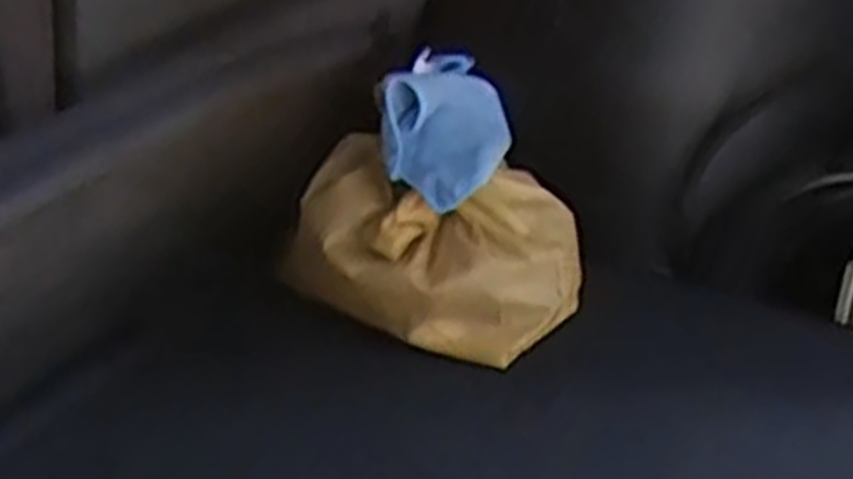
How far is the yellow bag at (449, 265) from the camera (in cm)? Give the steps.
Opposite edges: (299, 205), (582, 282)
Real size ≈ 27.0 cm
Size in pixels = √((582 - 299)² + (282 - 205)²) = 293 px
Focal length ≈ 1120 px
Distance from the camera = focal length × real size / size in pixels = 1120 × 27.0 / 293 = 103.2 cm
